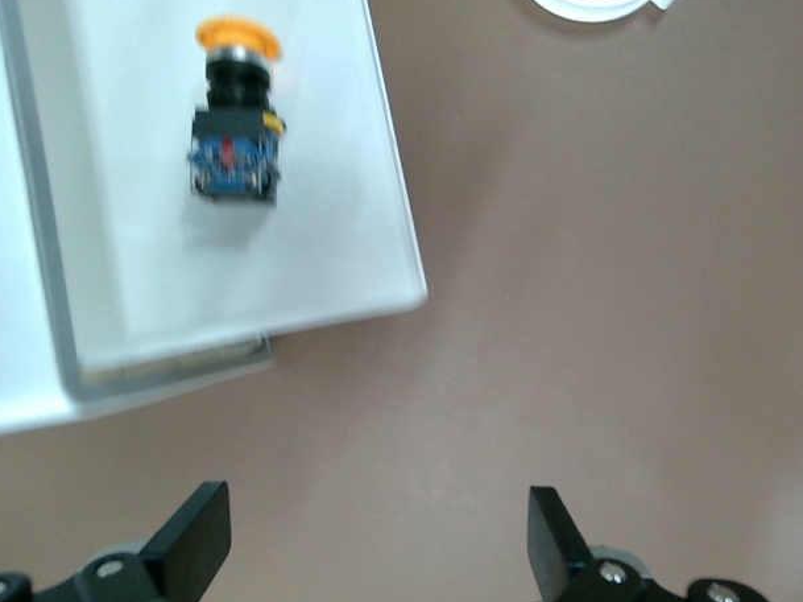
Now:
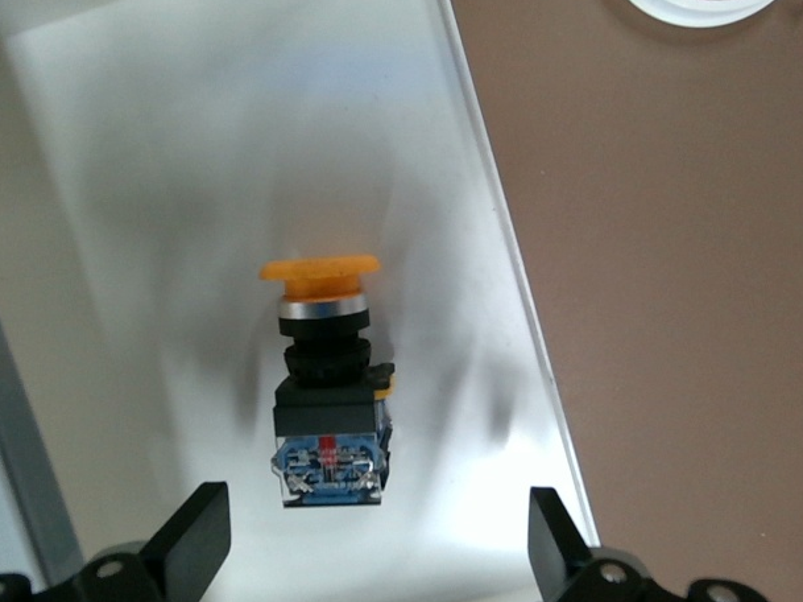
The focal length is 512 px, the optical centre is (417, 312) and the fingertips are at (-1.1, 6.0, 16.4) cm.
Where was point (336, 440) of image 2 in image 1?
[233, 144]
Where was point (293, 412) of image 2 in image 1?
[205, 115]
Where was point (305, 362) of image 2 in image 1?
[218, 88]
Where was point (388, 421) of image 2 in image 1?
[276, 159]
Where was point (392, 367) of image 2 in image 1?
[283, 125]
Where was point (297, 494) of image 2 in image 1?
[201, 183]
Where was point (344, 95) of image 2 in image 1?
out of view
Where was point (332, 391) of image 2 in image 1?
[235, 109]
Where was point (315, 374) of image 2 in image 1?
[224, 96]
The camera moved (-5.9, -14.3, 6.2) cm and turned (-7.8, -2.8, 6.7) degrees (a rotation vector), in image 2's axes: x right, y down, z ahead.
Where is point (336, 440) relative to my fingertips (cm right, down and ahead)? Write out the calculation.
Same point in image 1: (233, 144)
Lens distortion: small
With the camera's turn undone = (233, 144) rotated by (7.8, 2.8, -6.7) degrees = (229, 89)
Shift in y = 89 - 440 = -351 px
Pixels from centre = 89 - 312 = -223 px
Depth = (focal length * move down - pixels from centre * move ahead) / shift = (512 * (-14.3) - (-223) * 6.2) / (-351) = (-7321.6 - (-1382.6)) / (-351) = -5939 / (-351) = 16.9 cm
Right of the camera = (x - centre x) * depth / focal length = (336 - 417) * 16.9 / 512 = -2.7 cm
Down from the camera = (y - centre y) * depth / focal length = (440 - 312) * 16.9 / 512 = 4.2 cm
Offset = (right, down, depth) - fingertips = (-2.7, 4.2, 16.9) - (-1.1, 6.0, 16.4) = (-1.6, -1.8, 0.5) cm
Would the fingertips close on that exact spot? maybe
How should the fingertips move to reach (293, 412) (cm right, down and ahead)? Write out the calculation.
Same point in image 1: (205, 115)
Lens distortion: small
With the camera's turn undone = (205, 115) rotated by (7.8, 2.8, -6.7) degrees = (196, 62)
Shift in y = 62 - 412 = -350 px
Pixels from centre = 62 - 312 = -250 px
Depth = (focal length * move down - pixels from centre * move ahead) / shift = (512 * (-14.3) - (-250) * 6.2) / (-350) = (-7321.6 - (-1550)) / (-350) = -5771.6 / (-350) = 16.5 cm
Right of the camera = (x - centre x) * depth / focal length = (293 - 417) * 16.5 / 512 = -4.0 cm
Down from the camera = (y - centre y) * depth / focal length = (412 - 312) * 16.5 / 512 = 3.2 cm
Offset = (right, down, depth) - fingertips = (-4.0, 3.2, 16.5) - (-1.1, 6.0, 16.4) = (-2.9, -2.8, 0.1) cm
Would the fingertips close on that exact spot? no
